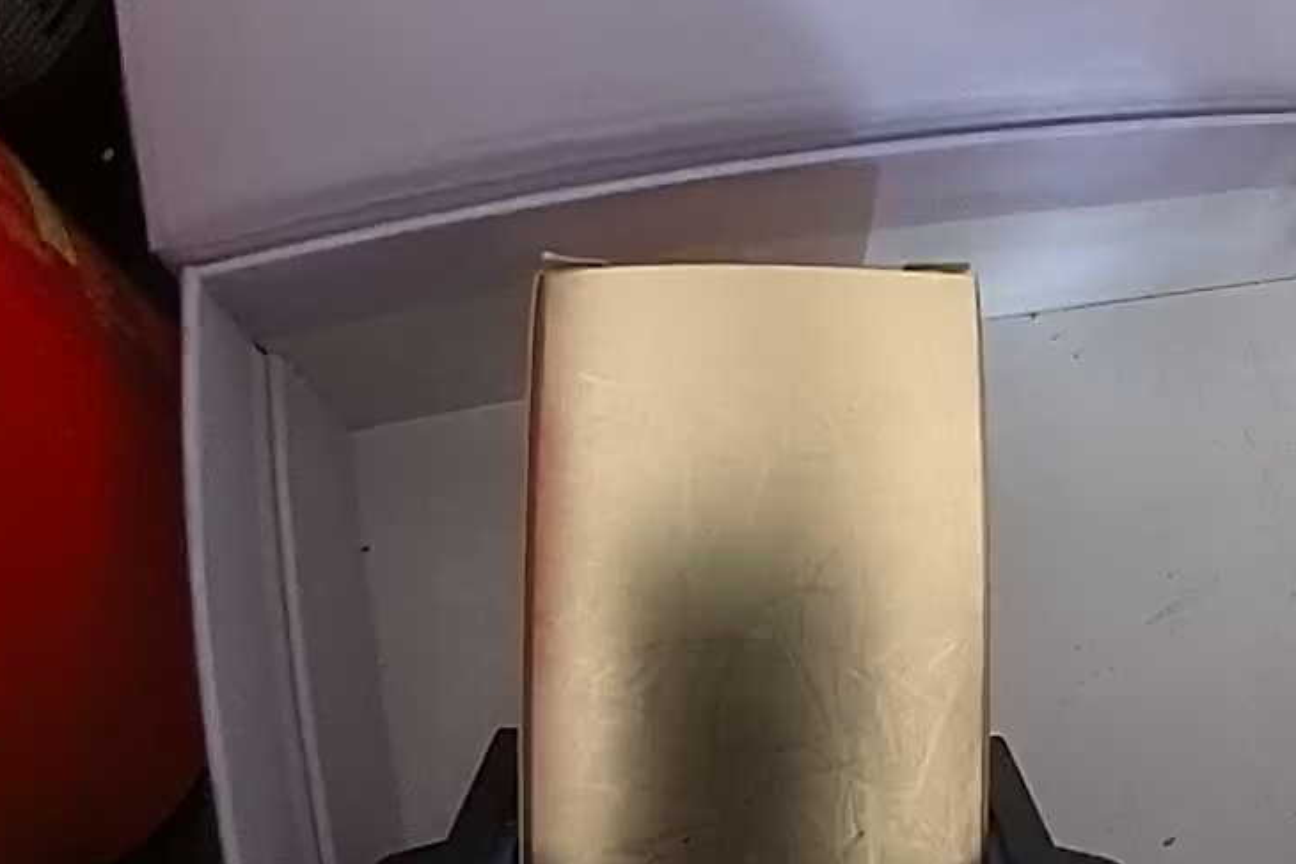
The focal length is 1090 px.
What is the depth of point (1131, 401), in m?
0.164
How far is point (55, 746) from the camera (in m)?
0.098
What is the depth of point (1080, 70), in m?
0.110
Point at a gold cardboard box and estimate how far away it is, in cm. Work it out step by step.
Pixel: (758, 536)
Edges: (524, 752), (984, 758)
Apparent size = √((984 - 524)² + (758 - 752)²) = 460 px
Real size ≈ 4.3 cm
Distance from the camera = focal length × real size / apparent size = 1090 × 4.3 / 460 = 10.2 cm
